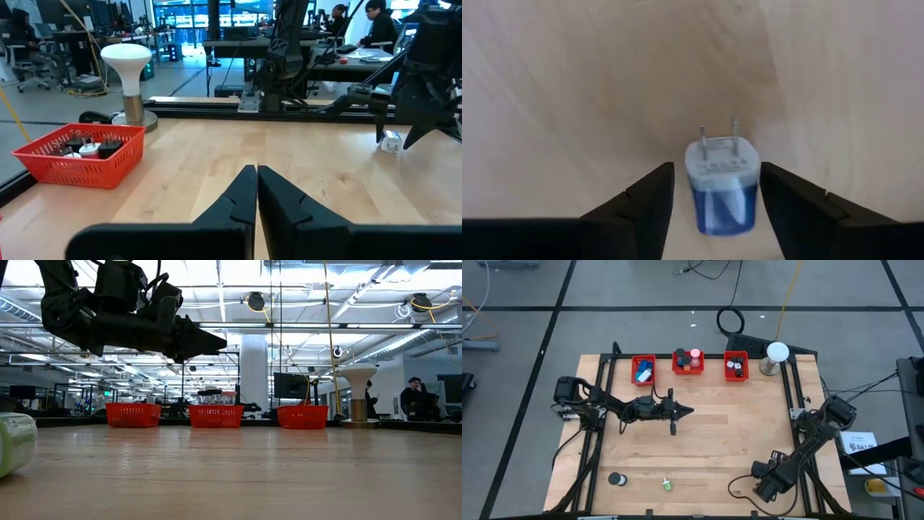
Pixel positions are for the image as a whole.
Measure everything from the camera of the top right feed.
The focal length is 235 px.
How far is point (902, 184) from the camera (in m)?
0.129
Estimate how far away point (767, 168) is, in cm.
9.9
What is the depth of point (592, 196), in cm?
12.1
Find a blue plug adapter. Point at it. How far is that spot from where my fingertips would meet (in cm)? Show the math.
Where the fingertips would meet: pixel (717, 172), depth ≈ 10.9 cm
Blue plug adapter: pixel (723, 189), depth ≈ 8.4 cm
Forward = object depth − fingertip depth = 8.4 − 10.9 = -2.5 cm
Right of the fingertips ≈ -0.1 cm
Down from the fingertips ≈ 0.2 cm
Distance = √(forward² + right² + down²) = √((-2.5)² + (-0.1)² + 0.2²) = 2.5 cm
